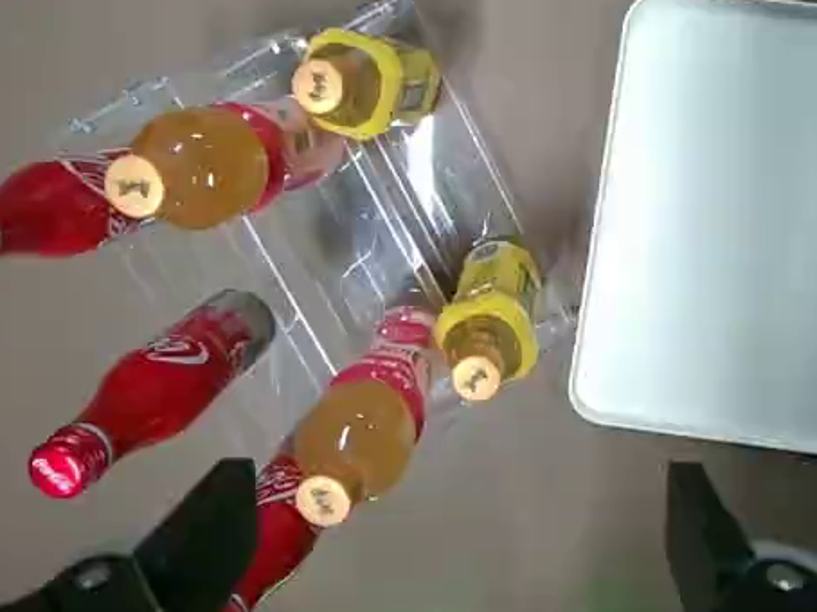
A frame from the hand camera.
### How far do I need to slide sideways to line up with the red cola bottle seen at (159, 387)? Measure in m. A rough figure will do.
Left: 0.18 m.

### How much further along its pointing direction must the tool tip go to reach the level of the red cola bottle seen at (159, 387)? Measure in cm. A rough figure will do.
Approx. 20 cm.

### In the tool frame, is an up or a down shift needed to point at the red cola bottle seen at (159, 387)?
Down.

